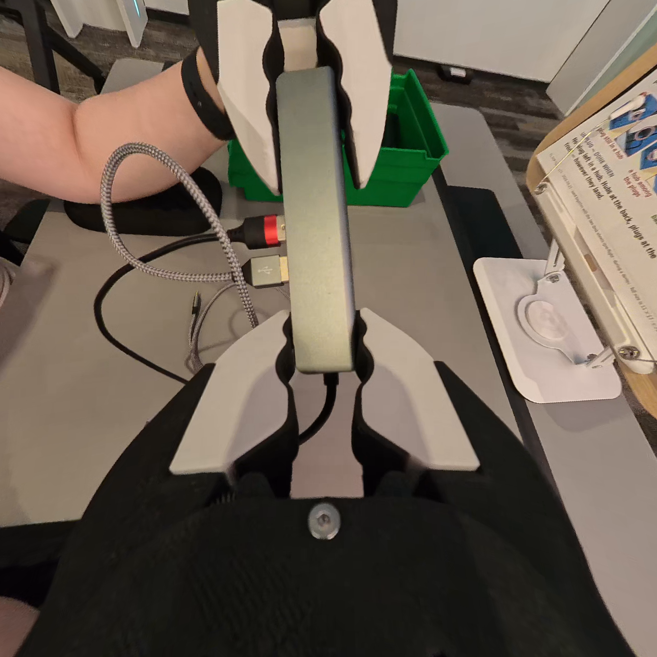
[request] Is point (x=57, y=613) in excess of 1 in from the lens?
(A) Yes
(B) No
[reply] A
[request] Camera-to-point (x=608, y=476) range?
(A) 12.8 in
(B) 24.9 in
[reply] A
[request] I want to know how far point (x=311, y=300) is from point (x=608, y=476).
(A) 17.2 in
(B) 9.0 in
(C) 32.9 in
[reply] A
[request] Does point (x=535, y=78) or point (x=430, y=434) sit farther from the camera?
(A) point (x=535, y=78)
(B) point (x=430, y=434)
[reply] A
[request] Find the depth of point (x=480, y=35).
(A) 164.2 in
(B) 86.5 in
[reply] B
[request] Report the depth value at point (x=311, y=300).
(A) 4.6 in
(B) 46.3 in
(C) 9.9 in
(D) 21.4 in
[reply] A
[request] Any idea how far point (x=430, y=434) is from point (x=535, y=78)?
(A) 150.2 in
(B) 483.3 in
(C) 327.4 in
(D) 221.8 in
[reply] A
